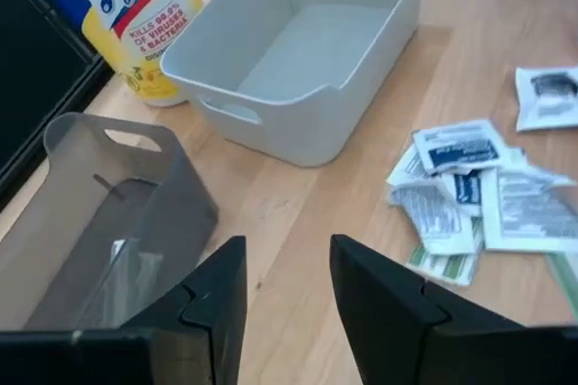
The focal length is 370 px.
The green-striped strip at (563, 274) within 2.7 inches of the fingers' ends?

No.

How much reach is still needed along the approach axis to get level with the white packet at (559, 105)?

134 millimetres.

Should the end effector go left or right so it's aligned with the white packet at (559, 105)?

Right.

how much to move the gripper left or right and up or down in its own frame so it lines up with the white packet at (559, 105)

Right 181 millimetres; up 23 millimetres.

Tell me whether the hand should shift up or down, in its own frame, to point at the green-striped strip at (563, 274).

Down.

